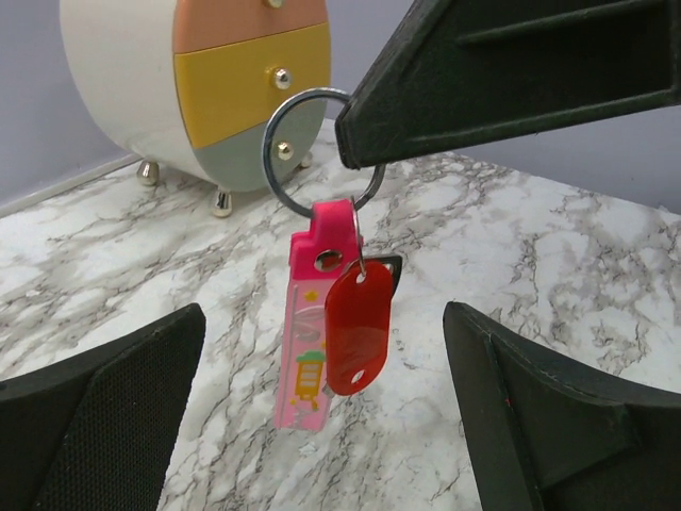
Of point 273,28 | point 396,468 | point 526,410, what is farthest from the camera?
point 273,28

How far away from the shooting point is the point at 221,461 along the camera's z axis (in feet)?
0.835

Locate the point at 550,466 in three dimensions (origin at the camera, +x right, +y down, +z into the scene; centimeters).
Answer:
(3.8, 3.8, 7.6)

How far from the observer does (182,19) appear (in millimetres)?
323

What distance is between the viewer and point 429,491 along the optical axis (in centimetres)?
24.6

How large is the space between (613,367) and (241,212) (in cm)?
38.8

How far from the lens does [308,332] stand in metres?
0.120

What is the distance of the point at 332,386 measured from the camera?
0.127 metres

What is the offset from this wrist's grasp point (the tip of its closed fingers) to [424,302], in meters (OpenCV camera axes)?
(0.078, 0.019, 0.223)

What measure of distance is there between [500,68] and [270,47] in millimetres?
368

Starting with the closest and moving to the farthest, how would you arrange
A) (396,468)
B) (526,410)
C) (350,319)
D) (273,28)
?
(526,410)
(350,319)
(396,468)
(273,28)

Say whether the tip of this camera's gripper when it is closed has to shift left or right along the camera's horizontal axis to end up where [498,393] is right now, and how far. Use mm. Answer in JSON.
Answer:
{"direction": "right", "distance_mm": 44}

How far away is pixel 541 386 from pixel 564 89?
2.81 inches

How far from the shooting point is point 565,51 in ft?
0.327

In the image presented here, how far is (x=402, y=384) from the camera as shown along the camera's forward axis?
304 millimetres

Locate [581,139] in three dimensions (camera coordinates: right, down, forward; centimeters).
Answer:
(32.4, -16.6, 56.5)

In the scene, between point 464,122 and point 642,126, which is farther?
point 642,126

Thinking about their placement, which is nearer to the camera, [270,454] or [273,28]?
[270,454]

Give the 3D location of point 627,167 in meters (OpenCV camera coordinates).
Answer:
(0.380, -0.125, 0.554)

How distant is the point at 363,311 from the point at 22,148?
0.543m

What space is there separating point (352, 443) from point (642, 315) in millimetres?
290

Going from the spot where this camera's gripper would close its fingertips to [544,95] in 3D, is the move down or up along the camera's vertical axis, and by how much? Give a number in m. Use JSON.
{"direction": "up", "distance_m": 0.059}

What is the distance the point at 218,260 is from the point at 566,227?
0.389 m

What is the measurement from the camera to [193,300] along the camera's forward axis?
0.362 meters

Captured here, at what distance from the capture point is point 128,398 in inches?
3.71

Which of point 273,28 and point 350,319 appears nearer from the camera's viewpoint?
point 350,319

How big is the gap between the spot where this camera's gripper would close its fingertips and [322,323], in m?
0.031
